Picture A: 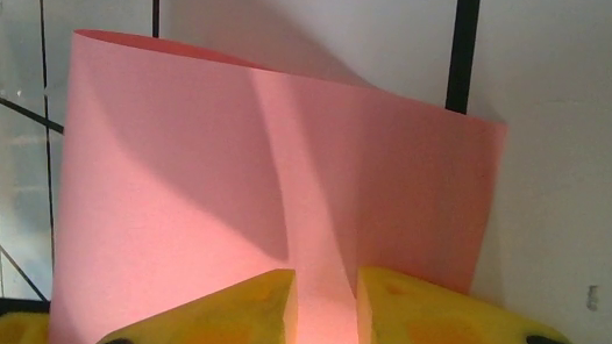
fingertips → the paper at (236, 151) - 34 mm
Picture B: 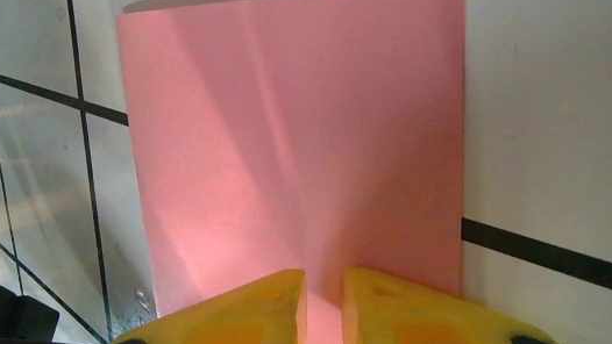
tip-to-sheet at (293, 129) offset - left: 7 mm, up: 30 mm, forward: 14 mm
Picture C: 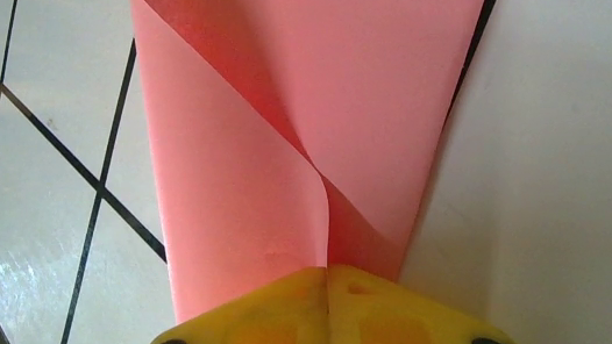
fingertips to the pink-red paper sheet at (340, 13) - right: 3 mm, up: 50 mm, forward: 26 mm
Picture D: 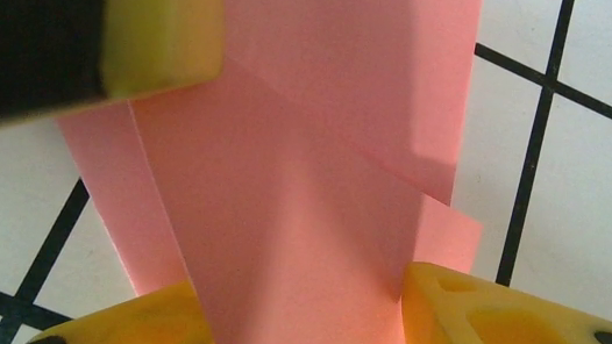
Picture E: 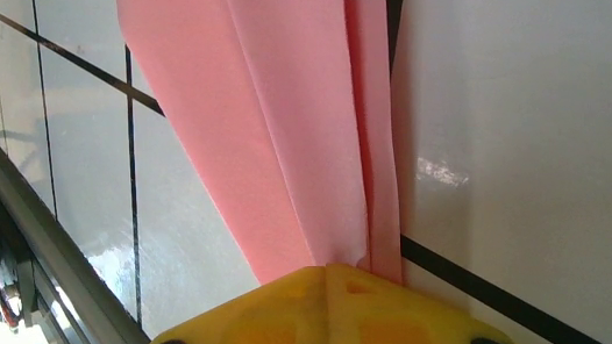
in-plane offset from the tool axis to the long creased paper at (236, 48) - left: 20 mm, up: 41 mm
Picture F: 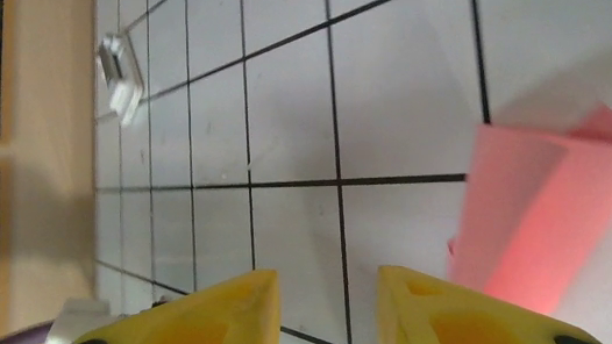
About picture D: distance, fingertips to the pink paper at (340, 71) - 53 mm
